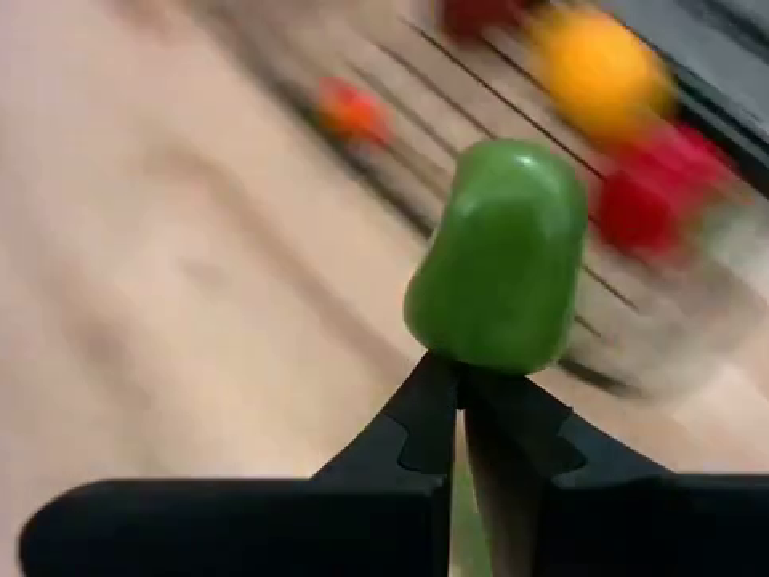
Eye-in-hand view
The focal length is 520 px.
End to end, the green pepper at (494, 282) spans about 40 mm.
Side to side, the width of the green pepper at (494, 282) is about 26 mm.
From the viewpoint of this photo, the green pepper at (494, 282) is 90 mm away.
